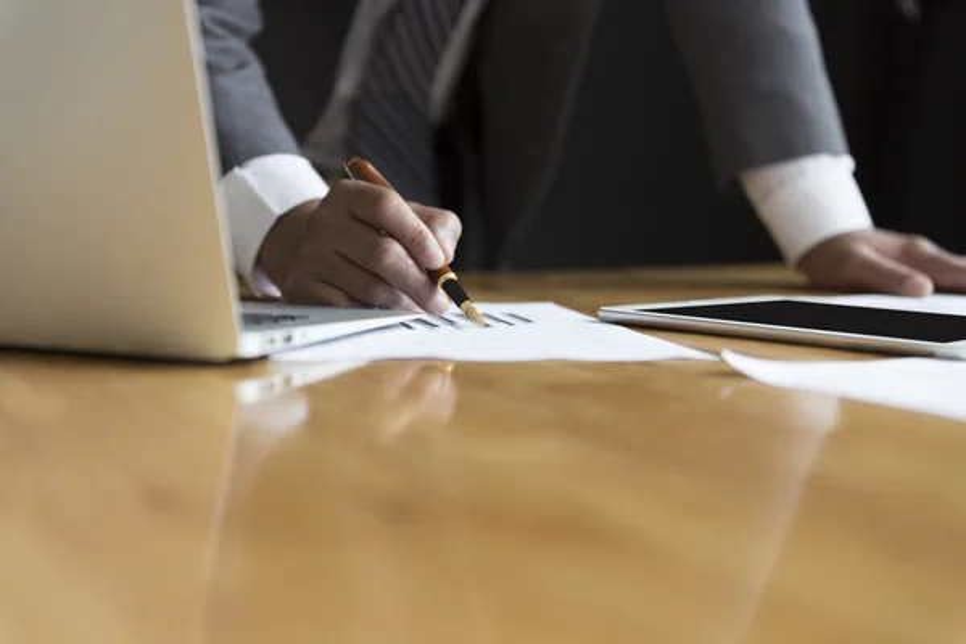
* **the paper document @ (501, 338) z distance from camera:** 81.0 centimeters
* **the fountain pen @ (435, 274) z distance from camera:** 89.9 centimeters
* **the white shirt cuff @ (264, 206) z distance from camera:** 106.9 centimeters
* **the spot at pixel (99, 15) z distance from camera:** 66.1 centimeters
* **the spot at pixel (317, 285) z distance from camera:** 94.0 centimeters
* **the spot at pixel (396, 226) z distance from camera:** 89.0 centimeters
